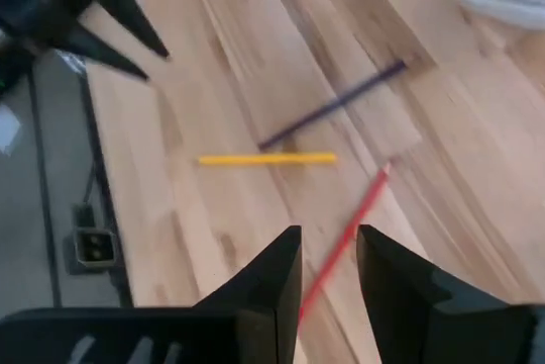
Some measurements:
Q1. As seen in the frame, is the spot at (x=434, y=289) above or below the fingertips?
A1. Below.

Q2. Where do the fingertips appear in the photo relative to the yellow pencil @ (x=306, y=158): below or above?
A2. Below.

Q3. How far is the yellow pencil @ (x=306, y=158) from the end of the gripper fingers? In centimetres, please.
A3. 21.0 centimetres.

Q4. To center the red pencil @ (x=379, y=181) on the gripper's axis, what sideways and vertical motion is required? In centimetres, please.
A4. Right: 5.7 centimetres and down: 4.3 centimetres.

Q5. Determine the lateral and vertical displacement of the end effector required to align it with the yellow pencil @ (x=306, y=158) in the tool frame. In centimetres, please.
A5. Left: 0.6 centimetres and down: 3.3 centimetres.

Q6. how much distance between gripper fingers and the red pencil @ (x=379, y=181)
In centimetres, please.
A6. 18.3 centimetres.

